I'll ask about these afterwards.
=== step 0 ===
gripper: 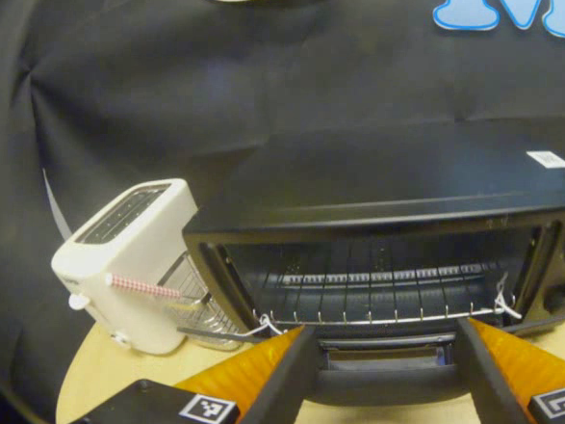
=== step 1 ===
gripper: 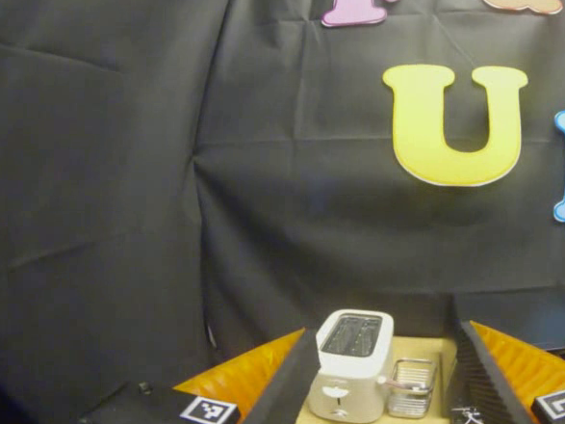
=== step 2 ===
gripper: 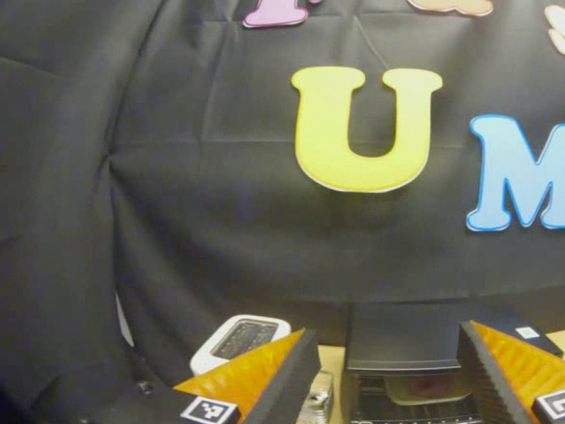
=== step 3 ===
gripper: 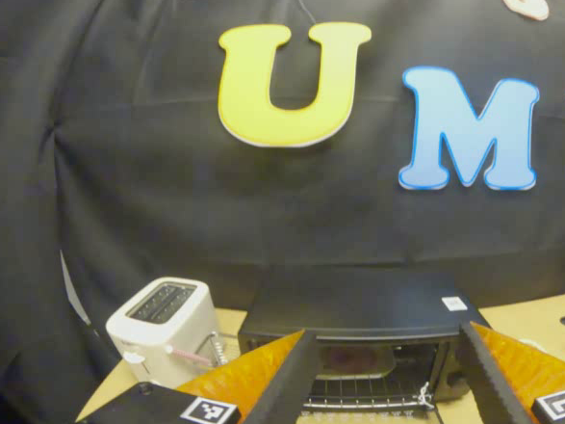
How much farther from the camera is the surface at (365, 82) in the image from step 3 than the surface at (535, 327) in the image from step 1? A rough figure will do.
0.25m
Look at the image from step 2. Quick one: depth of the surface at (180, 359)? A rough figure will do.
0.86m
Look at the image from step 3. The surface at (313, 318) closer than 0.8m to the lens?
Yes
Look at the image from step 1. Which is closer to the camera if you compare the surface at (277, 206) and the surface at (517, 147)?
The surface at (517, 147)
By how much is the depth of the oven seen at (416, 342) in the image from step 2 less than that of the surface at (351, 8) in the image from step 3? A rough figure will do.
0.15m
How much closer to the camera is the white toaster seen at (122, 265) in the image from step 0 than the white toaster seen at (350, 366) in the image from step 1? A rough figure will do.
0.10m
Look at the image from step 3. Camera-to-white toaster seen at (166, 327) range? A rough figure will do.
0.43m
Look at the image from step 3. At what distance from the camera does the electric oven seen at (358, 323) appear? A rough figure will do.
0.39m
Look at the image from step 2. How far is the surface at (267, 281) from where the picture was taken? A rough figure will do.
0.76m
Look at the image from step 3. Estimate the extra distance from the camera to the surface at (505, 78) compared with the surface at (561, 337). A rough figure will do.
0.11m
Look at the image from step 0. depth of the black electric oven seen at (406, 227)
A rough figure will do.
0.18m
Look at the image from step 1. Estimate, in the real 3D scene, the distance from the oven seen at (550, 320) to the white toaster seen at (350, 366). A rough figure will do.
0.36m
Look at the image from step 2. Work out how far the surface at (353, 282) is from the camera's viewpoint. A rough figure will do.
0.71m
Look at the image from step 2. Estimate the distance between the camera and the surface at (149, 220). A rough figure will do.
0.81m
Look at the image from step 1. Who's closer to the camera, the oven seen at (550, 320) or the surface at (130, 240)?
The oven seen at (550, 320)
